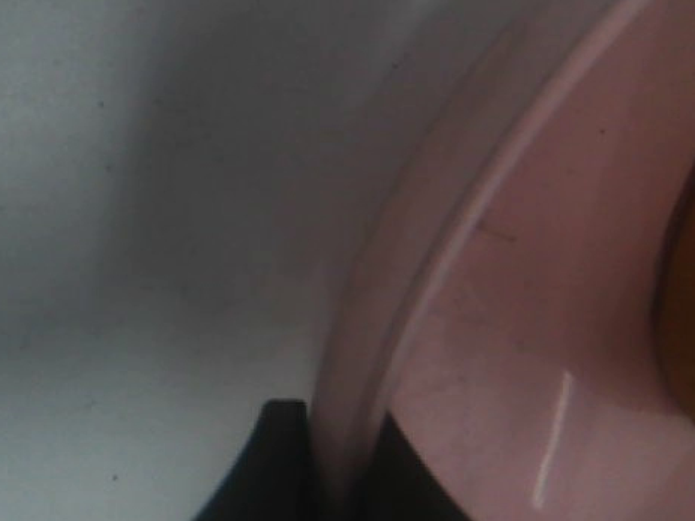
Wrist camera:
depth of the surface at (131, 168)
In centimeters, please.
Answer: Estimated at 13.6 centimeters.
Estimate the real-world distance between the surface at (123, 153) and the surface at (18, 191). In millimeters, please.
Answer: Estimated: 19 millimeters.
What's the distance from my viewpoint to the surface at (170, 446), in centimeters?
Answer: It's about 15.9 centimeters away.
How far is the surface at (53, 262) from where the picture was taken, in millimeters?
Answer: 135 millimeters or so.
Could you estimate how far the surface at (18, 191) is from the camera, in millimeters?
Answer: 129 millimeters or so.
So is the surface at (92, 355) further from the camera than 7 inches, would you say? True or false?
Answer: False
